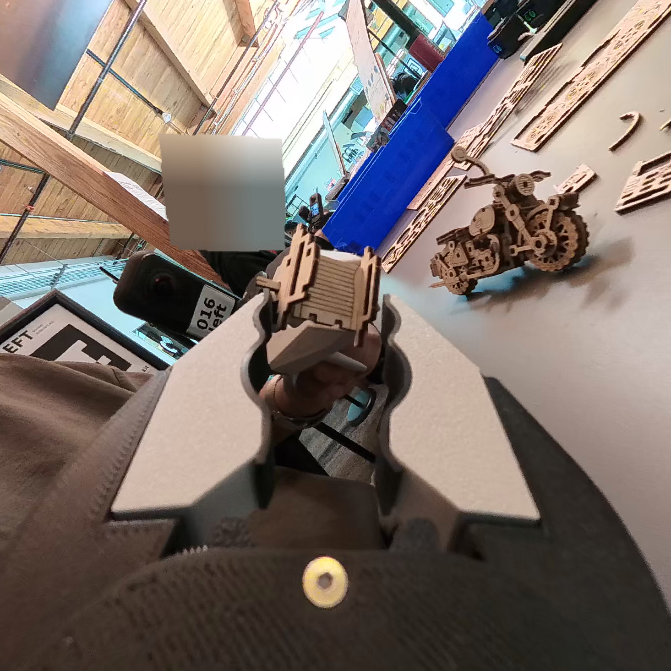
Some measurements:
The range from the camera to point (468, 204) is 16.6 in.
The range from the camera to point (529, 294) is 8.9 in.
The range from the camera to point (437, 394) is 3.4 in.
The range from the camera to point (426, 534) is 2.4 in.
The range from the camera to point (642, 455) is 4.9 in.
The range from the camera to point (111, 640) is 1.8 in.
